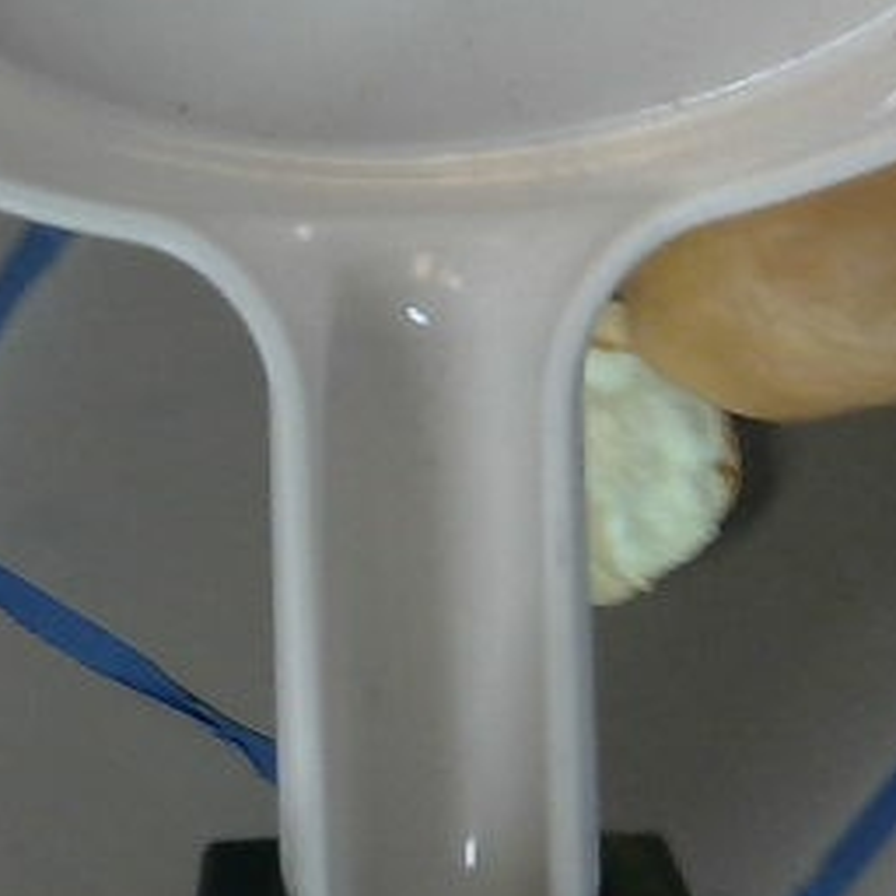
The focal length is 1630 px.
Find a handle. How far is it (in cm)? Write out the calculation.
Location: (432, 642)
Edge pixels: (281, 708), (589, 706)
Span in the image = sqrt((589 - 281)**2 + (708 - 706)**2) = 308 px
Real span ~ 3.0 cm
Distance from the camera = focal length * real span / span in the image = 1630 * 3.0 / 308 = 15.9 cm
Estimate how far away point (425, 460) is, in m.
0.17
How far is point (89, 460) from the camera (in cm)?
36.9
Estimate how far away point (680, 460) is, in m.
0.34
